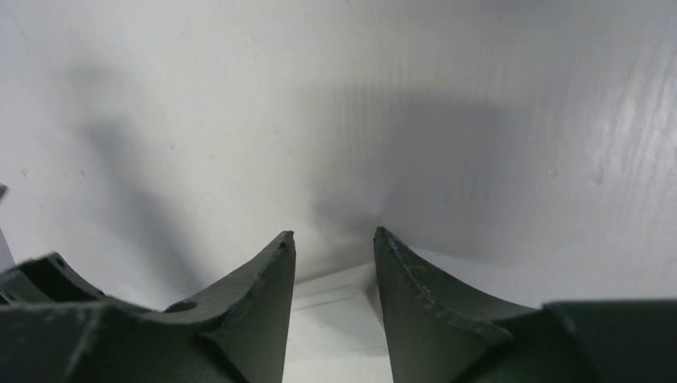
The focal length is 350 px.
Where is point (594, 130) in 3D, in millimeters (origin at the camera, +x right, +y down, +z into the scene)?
(75, -19, 100)

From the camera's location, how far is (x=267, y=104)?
6.27 inches

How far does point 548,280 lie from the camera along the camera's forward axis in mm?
120

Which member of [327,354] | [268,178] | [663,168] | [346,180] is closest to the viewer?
[663,168]

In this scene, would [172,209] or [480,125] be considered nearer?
[480,125]

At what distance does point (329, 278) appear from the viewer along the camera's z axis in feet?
0.57

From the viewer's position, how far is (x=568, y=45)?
3.83 inches

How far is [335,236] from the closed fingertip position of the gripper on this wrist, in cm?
1.4

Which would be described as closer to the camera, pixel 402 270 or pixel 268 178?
pixel 402 270

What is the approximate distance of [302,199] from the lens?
0.547 ft

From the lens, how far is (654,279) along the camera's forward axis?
10.4cm

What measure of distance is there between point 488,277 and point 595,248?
36 millimetres

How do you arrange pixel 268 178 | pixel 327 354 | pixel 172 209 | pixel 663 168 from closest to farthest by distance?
pixel 663 168 → pixel 268 178 → pixel 327 354 → pixel 172 209

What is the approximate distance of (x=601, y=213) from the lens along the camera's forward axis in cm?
10.6

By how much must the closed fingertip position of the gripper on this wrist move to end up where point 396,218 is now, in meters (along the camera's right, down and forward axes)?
(0.025, -0.008, -0.006)

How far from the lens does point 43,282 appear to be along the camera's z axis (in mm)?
207

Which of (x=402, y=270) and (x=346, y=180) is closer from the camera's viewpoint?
(x=402, y=270)

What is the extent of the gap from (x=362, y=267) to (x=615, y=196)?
99 mm

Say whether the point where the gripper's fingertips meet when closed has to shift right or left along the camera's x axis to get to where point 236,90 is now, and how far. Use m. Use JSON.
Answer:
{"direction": "left", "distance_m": 0.048}

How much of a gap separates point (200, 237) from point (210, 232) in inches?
0.47

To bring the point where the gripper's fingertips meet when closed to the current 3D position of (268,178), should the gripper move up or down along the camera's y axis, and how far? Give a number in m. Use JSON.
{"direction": "up", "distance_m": 0.026}

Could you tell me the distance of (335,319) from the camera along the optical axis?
18.1 centimetres

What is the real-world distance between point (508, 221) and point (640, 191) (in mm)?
37

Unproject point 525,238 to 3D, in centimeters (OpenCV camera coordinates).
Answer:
(6.5, 1.5, 12.0)

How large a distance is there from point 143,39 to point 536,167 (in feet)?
0.67

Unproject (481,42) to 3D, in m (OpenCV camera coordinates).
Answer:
(0.045, -0.048, 0.108)

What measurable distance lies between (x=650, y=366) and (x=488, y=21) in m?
0.10
